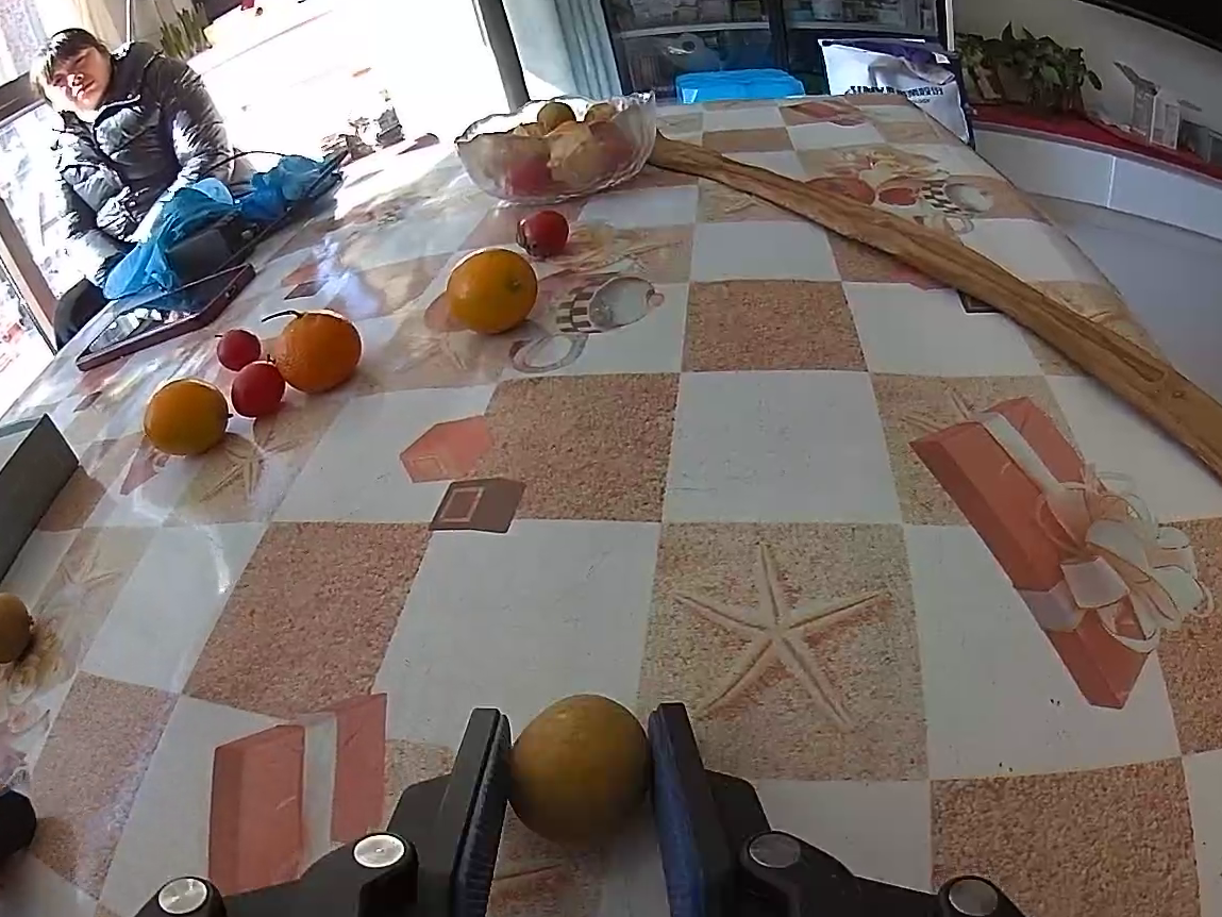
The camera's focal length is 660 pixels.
the yellow-brown round fruit located at 581,760_width ... 0.023 m.
the long wooden stick vs the yellow-brown round fruit located at 581,760 farther ... The long wooden stick.
